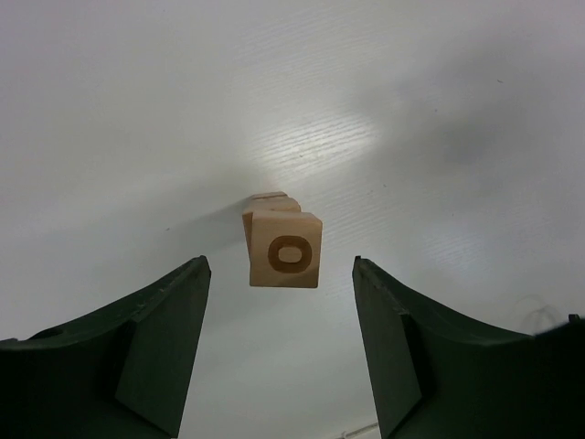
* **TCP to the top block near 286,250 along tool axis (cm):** 0.5
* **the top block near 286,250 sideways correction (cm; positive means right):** 0.3
